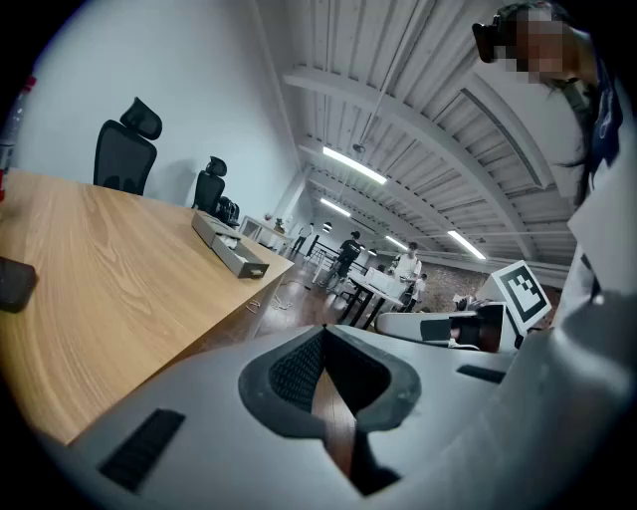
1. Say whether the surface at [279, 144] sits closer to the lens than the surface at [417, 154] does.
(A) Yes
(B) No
(B) No
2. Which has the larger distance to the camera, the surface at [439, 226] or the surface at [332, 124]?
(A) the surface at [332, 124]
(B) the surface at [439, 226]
(B) the surface at [439, 226]
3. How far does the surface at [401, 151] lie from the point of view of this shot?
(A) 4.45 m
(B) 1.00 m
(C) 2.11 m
(C) 2.11 m
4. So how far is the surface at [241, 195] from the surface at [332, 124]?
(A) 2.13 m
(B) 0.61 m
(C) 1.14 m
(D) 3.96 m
(A) 2.13 m
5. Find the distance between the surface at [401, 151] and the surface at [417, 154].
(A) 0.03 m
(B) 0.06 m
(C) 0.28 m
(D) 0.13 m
(C) 0.28 m
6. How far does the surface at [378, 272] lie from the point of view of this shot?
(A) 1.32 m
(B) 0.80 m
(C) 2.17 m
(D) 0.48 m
(C) 2.17 m
